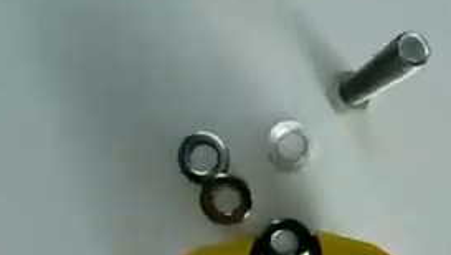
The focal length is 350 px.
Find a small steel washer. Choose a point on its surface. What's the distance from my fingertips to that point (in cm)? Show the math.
Where the fingertips would meet: at (298, 226), depth ≈ 12.8 cm
Small steel washer: at (202, 139), depth ≈ 13.0 cm
Forward = object depth − fingertip depth = 13.0 − 12.8 = 0.2 cm
Right of the fingertips ≈ -3.6 cm
Down from the fingertips ≈ -3.4 cm
Total distance = √(forward² + right² + down²) = √(0.2² + (-3.6)² + (-3.4)²) = 5.0 cm
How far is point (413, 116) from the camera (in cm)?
13.5
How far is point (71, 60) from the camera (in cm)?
13.4
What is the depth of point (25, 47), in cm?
13.5
